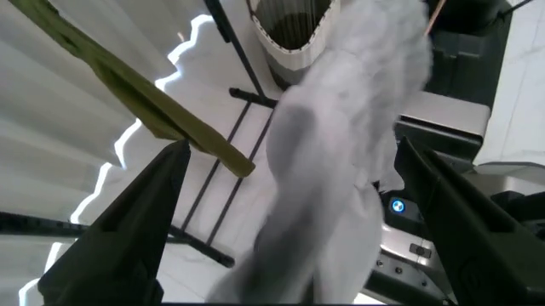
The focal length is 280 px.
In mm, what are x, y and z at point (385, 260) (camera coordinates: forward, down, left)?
(386, 149, -161)

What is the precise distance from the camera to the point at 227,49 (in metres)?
1.571

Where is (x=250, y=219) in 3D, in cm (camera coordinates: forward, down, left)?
(119.1, 28.1, 8.5)

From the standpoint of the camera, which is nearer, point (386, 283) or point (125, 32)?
point (386, 283)

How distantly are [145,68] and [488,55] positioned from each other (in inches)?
57.48

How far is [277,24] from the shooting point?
1.318 meters

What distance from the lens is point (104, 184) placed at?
1.421 m

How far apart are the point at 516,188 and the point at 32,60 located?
140.8 cm

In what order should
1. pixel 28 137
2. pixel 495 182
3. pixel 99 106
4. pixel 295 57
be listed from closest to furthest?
pixel 495 182
pixel 295 57
pixel 28 137
pixel 99 106

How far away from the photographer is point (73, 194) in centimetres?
132.9

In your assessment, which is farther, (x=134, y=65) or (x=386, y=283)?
(x=134, y=65)

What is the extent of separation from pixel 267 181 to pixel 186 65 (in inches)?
34.40

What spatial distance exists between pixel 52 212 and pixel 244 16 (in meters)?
1.418

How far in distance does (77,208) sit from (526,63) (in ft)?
7.005

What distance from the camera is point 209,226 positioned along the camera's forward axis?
121.8 cm

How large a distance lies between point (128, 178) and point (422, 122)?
4.531ft

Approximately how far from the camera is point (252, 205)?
3.970 ft

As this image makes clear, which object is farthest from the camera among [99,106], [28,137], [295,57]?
[99,106]

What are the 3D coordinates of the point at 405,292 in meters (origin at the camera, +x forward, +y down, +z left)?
(0.370, 0.187, -0.182)

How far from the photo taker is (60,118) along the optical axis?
1.148 metres

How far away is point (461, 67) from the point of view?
44.1 centimetres

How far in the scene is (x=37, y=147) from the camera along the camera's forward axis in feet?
3.682

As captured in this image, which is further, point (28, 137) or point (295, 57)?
point (28, 137)
